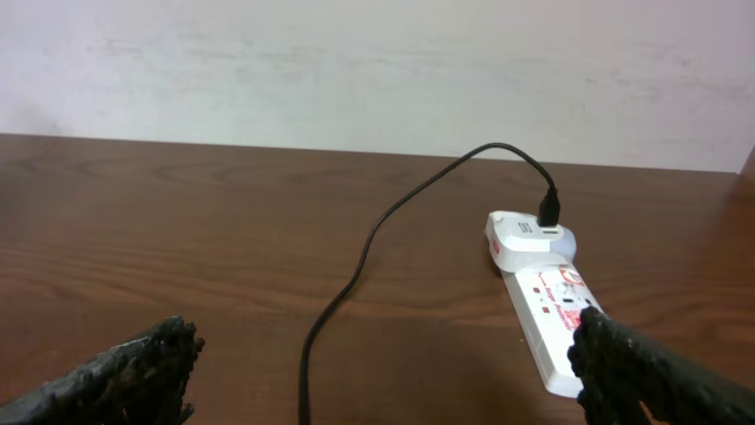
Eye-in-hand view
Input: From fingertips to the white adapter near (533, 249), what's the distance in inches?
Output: 10.8
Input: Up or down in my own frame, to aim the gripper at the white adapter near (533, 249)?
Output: down
